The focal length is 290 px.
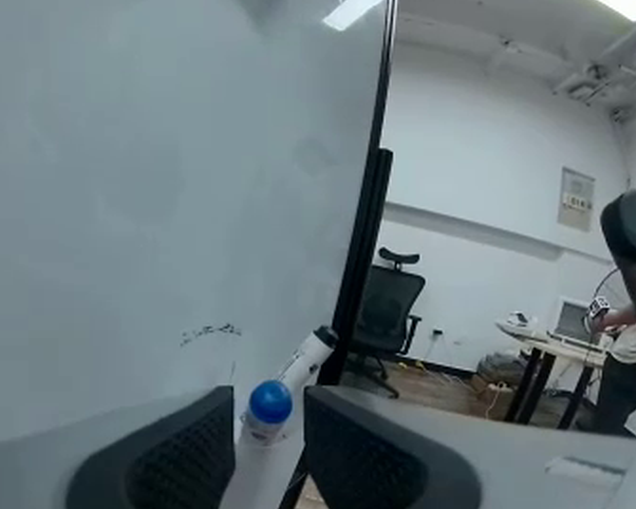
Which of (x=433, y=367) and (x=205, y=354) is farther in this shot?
(x=433, y=367)

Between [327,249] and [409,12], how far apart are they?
325.4 centimetres

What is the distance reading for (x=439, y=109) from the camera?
8.848 feet

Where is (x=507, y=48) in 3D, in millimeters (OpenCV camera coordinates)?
(1882, -1925, 2189)

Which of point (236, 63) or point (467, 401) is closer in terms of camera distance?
point (236, 63)

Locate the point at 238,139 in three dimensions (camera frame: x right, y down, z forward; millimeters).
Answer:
(-43, -64, 148)

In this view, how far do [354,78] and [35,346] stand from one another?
30.4 centimetres

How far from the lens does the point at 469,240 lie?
272.6 centimetres

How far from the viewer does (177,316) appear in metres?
0.136

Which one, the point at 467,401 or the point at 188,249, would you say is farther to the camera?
the point at 467,401

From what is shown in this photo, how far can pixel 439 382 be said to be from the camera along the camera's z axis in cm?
256.7

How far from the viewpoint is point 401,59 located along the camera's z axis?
2.714 metres

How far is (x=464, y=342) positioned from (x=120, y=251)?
3.199 m

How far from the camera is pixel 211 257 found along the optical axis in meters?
0.149

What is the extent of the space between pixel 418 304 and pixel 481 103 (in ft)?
7.115

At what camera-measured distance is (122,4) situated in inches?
2.99

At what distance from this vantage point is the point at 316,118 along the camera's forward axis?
0.209m

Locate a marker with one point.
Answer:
(257,475)
